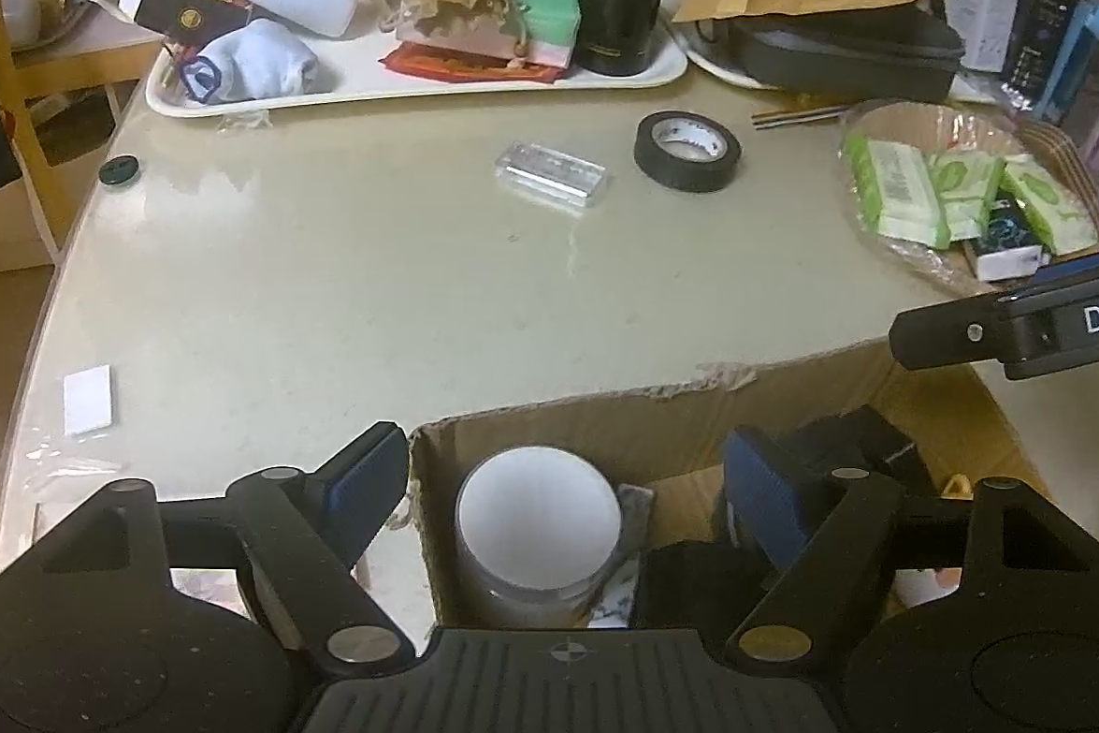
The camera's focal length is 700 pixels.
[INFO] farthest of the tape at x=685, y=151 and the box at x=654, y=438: The tape
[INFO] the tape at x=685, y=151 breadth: 7 centimetres
